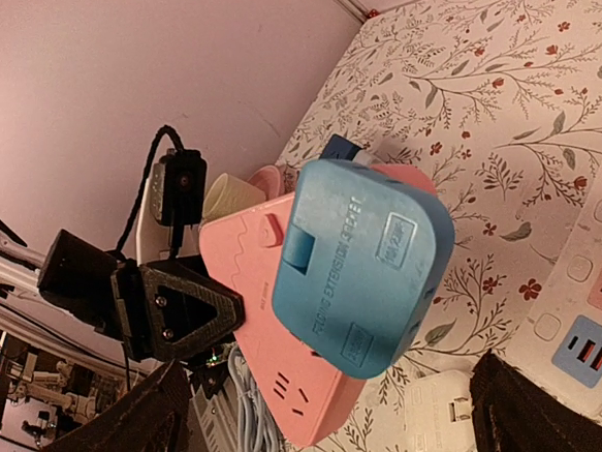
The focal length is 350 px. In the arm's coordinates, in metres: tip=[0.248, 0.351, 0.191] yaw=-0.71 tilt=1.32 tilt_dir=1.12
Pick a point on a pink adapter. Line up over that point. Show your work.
Pink adapter: pixel (309, 395)
Going straight down, the gripper lands at: (365, 389)
Offset right in the picture ≈ -0.052 m
Offset up in the picture ≈ 0.011 m
Picture right, in the arm's axes = (cos(yaw), sin(yaw)) = (cos(-0.71), sin(-0.71)) = (0.758, -0.652)
Picture up, in the arm's axes = (-sin(yaw), cos(yaw)) = (0.652, 0.758)
Move = offset right * picture right + offset up * picture up = -0.052 * (0.758, -0.652) + 0.011 * (0.652, 0.758) = (-0.032, 0.042) m
Goal = tip + move = (0.248, 0.351) + (-0.032, 0.042) = (0.216, 0.393) m
Distance to move = sqrt((-0.032)^2 + 0.042^2) = 0.053 m
Lined up to begin with (within 0.02 m)? 0.053 >= 0.02, so no
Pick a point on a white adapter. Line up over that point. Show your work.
White adapter: pixel (438, 399)
Going straight down, the gripper lands at: (365, 389)
Offset right in the picture ≈ -0.058 m, ignoring height (the point only appears right of the landing spot because of the viewpoint)
Offset up in the picture ≈ 0.023 m, ignoring height (the point only appears below the landing spot because of the viewpoint)
Picture right, in the arm's axes = (cos(yaw), sin(yaw)) = (cos(-0.71), sin(-0.71)) = (0.758, -0.652)
Picture up, in the arm's axes = (-sin(yaw), cos(yaw)) = (0.652, 0.758)
Move = offset right * picture right + offset up * picture up = -0.058 * (0.758, -0.652) + 0.023 * (0.652, 0.758) = (-0.029, 0.055) m
Goal = tip + move = (0.248, 0.351) + (-0.029, 0.055) = (0.219, 0.406) m
Distance to move = sqrt((-0.029)^2 + 0.055^2) = 0.062 m
Lined up to begin with (within 0.02 m)? 0.062 >= 0.02, so no
